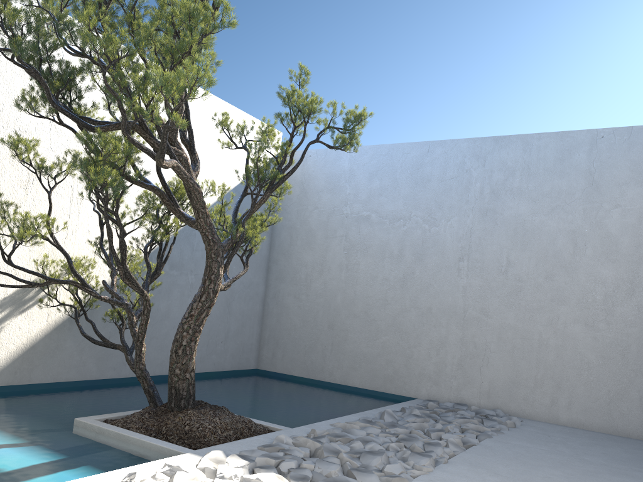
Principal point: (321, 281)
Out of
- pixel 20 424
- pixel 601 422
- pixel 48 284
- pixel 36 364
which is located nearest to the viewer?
pixel 20 424

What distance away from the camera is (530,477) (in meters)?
3.18

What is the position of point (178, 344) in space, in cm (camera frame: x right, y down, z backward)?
(-90, 40, -349)

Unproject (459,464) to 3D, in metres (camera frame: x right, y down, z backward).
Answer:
(0.82, 1.09, -3.31)

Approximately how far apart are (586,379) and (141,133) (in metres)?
4.23

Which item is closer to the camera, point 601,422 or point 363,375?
point 601,422

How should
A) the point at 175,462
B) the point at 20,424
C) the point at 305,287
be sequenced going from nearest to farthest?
the point at 175,462, the point at 20,424, the point at 305,287

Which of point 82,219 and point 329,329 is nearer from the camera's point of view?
point 82,219

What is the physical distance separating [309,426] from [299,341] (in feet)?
8.94

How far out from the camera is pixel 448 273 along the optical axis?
5756 mm

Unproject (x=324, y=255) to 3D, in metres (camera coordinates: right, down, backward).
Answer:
(0.04, -0.30, -6.56)

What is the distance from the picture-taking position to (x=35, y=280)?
4421 mm

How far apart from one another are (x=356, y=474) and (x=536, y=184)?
3740 mm

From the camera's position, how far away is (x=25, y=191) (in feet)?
14.1

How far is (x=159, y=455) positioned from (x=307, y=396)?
8.51 feet

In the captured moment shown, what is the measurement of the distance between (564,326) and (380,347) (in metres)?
1.89

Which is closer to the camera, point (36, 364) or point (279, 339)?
point (36, 364)

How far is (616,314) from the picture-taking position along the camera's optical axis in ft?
16.1

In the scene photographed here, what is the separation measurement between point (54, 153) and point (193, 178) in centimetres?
166

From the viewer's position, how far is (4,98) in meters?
4.13

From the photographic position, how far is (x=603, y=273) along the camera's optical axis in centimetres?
501

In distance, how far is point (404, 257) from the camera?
6.03m

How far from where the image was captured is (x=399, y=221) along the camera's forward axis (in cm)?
611
